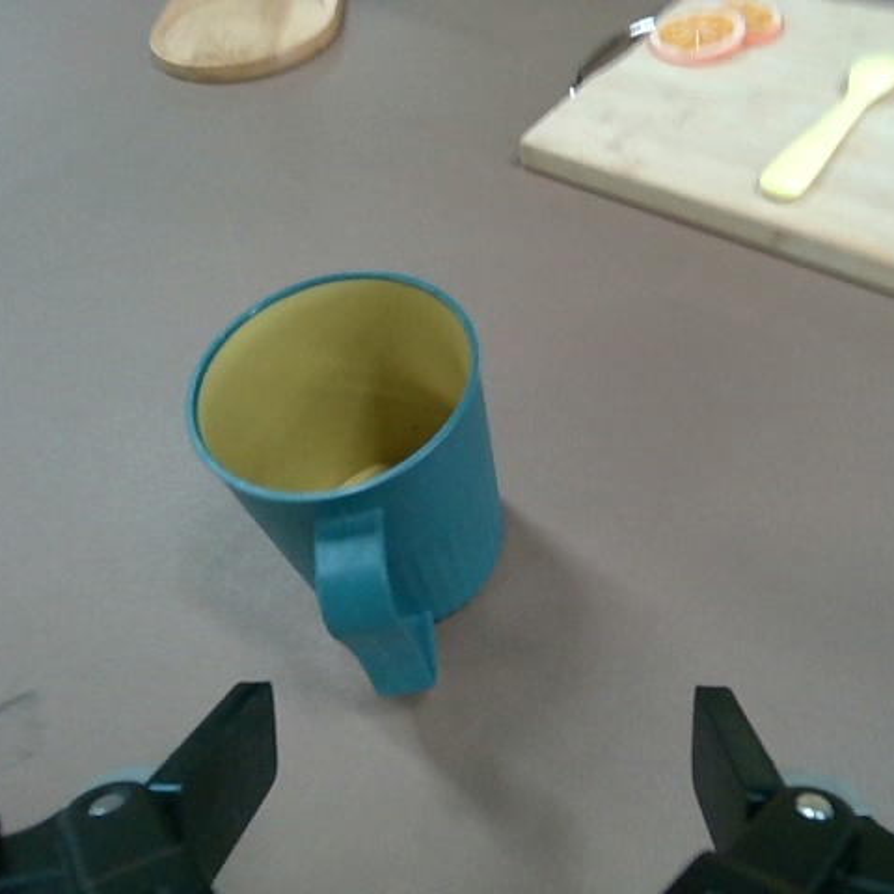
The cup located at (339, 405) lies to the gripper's left.
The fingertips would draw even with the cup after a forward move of 9.2 cm.
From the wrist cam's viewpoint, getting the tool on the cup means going up.
